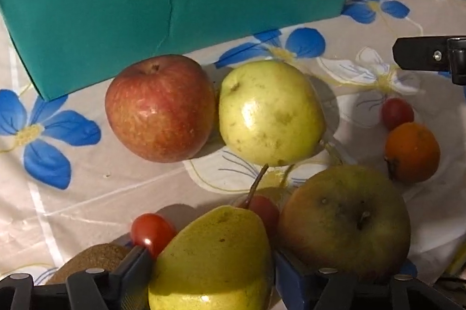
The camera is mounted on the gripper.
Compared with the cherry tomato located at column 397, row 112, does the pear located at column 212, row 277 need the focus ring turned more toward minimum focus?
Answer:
Yes
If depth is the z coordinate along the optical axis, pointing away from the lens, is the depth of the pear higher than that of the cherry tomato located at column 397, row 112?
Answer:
No
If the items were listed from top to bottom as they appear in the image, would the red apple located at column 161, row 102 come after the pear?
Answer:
No
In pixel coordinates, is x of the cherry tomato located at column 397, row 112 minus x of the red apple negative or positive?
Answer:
Positive
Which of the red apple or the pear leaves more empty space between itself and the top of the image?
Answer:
The pear
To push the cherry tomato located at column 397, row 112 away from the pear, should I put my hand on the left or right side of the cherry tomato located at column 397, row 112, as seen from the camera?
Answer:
Left
